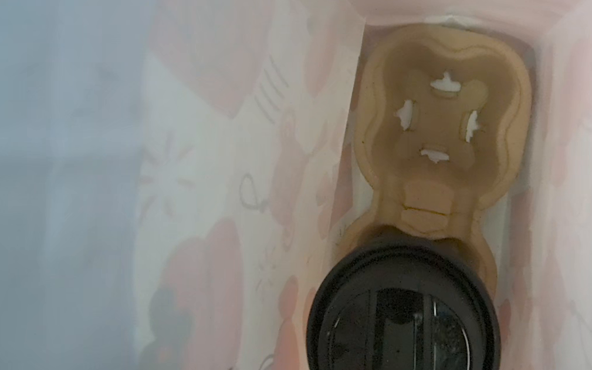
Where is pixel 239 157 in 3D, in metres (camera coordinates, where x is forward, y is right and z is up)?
(0.134, -0.016, 0.009)

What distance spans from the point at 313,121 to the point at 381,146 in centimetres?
7.7

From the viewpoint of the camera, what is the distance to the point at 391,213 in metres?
0.25

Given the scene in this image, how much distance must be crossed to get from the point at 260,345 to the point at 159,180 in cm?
8.8

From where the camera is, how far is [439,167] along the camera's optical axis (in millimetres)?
240

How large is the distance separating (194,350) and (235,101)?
0.227 ft

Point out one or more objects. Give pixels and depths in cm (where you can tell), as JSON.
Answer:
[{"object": "brown cup carrier", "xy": [442, 123]}, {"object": "takeout coffee", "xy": [401, 349], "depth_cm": 16.0}]

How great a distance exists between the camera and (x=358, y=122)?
24.5cm

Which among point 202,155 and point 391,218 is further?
point 391,218

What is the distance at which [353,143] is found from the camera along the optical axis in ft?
0.83

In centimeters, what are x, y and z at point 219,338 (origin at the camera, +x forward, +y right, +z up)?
(13.8, -2.2, -4.6)

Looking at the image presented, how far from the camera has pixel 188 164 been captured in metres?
0.11

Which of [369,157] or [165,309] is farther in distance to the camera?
[369,157]

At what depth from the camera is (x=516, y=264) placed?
0.681 ft

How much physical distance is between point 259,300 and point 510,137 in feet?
0.54

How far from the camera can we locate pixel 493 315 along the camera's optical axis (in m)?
0.15

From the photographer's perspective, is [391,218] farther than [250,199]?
Yes

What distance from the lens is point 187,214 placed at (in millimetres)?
115
